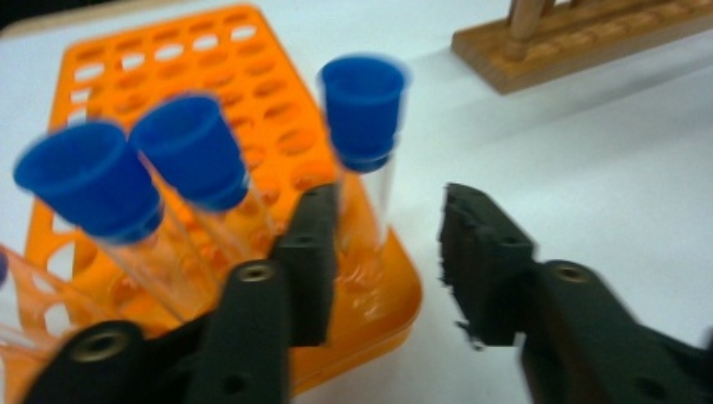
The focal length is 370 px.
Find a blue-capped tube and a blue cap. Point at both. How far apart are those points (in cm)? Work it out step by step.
Blue-capped tube: pixel (362, 79), depth: about 7.3 cm
Blue cap: pixel (79, 169), depth: about 5.9 cm
Offset across the image: about 5.0 cm
Depth offset = 7.3 - 5.9 = 1.4 cm
Straight-line distance = sqrt(offset across the image^2 + depth offset^2) = sqrt(5.0^2 + 1.4^2) = 5.2 cm
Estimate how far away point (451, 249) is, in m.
0.094
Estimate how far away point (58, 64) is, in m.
0.311
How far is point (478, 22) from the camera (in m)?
0.311
